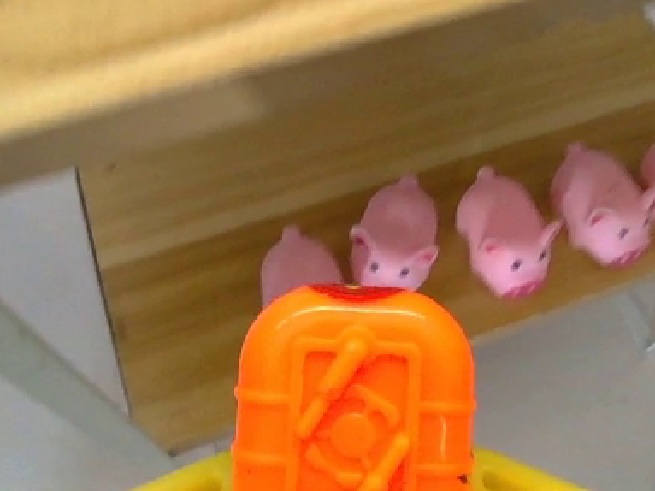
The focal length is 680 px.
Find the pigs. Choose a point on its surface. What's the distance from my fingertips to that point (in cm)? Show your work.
Where the fingertips would meet: pixel (352, 487), depth ~ 9.4 cm
Pigs: pixel (512, 230), depth ~ 25.3 cm
Forward = object depth - fingertip depth = 25.3 - 9.4 = 15.9 cm
Right of the fingertips ~ 6.3 cm
Down from the fingertips ~ -3.7 cm
Total distance = sqrt(forward**2 + right**2 + down**2) = sqrt(15.9**2 + 6.3**2 + (-3.7)**2) = 17.5 cm
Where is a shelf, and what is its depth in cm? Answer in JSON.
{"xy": [178, 230], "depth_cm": 27.9}
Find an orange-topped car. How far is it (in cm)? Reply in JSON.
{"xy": [353, 445], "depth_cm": 6.6}
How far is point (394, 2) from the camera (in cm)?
10.1
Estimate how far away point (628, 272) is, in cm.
27.0
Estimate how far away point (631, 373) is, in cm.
41.8
